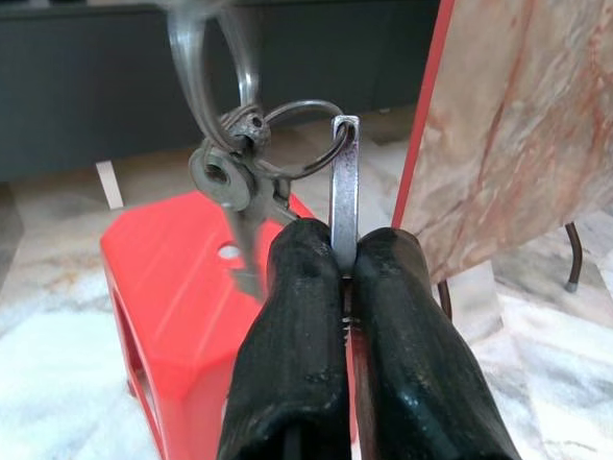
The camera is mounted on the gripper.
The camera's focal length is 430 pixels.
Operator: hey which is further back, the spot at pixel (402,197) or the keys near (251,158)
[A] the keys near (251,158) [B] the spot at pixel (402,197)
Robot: B
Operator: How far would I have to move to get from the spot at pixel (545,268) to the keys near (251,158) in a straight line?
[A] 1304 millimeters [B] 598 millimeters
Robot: A
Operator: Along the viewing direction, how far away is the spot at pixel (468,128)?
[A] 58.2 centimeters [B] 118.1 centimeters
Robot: A
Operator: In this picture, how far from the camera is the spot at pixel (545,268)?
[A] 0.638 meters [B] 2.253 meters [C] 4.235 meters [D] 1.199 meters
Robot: D
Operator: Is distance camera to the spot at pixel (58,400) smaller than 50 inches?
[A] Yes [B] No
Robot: A
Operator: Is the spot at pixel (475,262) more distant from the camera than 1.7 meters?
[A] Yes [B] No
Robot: B
